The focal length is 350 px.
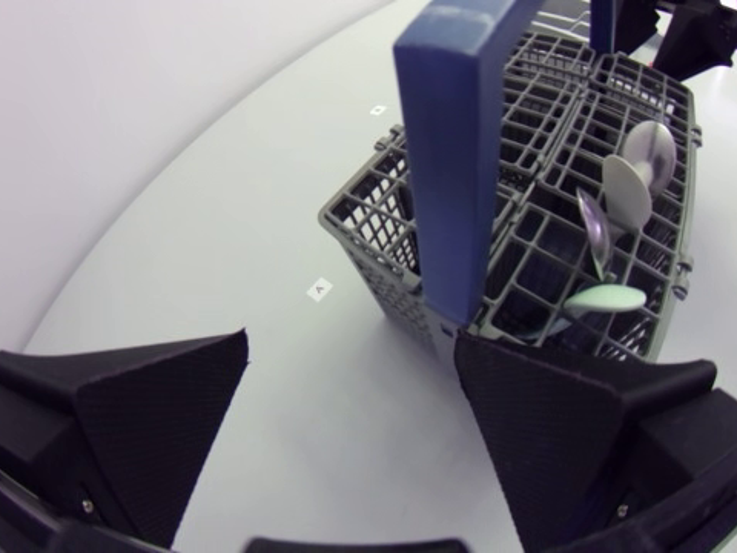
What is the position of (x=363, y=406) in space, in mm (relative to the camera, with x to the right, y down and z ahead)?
(-3, 87, 223)

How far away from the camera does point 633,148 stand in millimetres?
121

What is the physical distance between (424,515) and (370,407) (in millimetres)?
82

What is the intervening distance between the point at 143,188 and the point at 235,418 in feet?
1.364

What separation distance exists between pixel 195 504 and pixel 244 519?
0.047 m

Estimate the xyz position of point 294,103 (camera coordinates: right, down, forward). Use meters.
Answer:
(-0.103, -0.240, 0.436)

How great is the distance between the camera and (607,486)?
0.038 m

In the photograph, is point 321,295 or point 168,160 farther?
point 168,160

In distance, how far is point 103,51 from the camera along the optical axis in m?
0.292

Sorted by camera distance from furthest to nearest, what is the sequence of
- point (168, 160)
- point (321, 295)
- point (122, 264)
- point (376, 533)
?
point (168, 160) > point (122, 264) > point (321, 295) > point (376, 533)

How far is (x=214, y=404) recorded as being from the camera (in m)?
0.081

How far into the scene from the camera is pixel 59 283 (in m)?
0.394

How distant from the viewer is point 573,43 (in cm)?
17.2

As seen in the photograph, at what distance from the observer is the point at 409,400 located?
217 mm

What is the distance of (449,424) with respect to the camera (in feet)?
0.665

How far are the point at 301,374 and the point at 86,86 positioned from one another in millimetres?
467

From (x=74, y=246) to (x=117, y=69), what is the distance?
0.275 meters

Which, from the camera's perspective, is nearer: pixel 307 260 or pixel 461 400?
pixel 461 400

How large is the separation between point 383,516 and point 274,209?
0.288 metres

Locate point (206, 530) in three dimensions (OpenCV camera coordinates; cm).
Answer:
(-12.0, 19.9, 19.3)

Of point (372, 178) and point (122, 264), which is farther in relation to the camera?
point (122, 264)

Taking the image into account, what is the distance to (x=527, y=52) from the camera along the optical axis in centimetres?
18.6

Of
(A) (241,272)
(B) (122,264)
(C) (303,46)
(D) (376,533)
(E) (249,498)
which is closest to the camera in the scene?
(D) (376,533)
